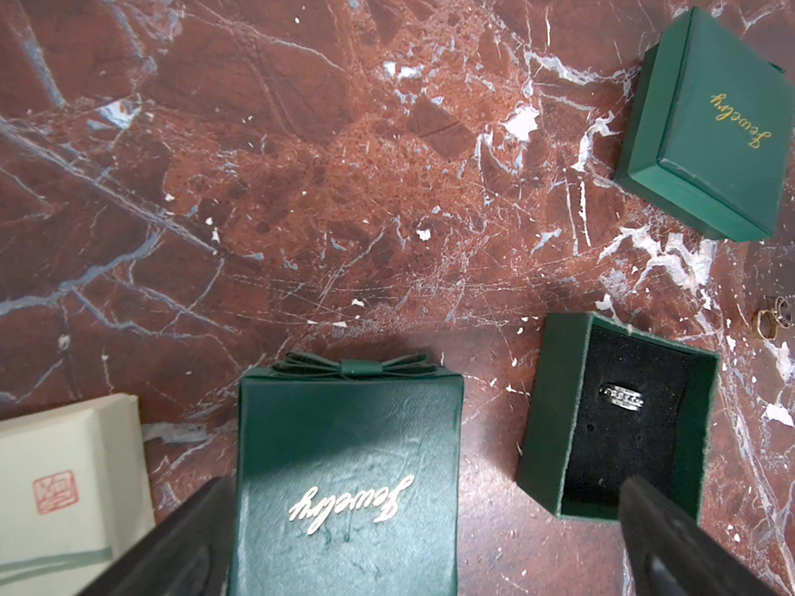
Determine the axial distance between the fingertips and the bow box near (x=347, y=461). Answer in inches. 1.4
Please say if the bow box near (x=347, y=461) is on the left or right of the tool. left
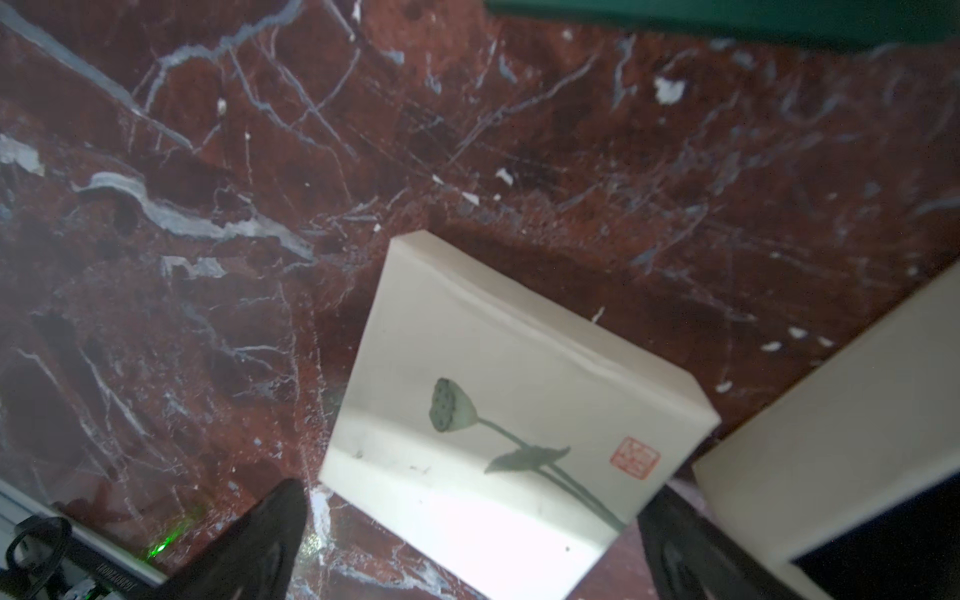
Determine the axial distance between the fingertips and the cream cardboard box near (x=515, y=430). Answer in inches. 0.2
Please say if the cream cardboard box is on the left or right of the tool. right
